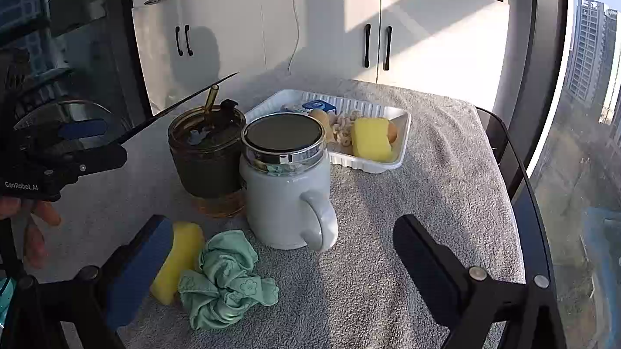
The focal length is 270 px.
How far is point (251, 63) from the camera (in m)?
0.930
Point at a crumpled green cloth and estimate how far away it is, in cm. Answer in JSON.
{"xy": [224, 282], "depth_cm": 18.0}
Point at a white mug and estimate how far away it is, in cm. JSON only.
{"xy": [288, 199], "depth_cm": 22.4}
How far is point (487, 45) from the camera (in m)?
0.541
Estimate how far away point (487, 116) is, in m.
0.521
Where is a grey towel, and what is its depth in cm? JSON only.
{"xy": [386, 228], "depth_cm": 27.6}
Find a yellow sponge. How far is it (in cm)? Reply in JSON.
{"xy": [372, 139], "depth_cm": 36.9}
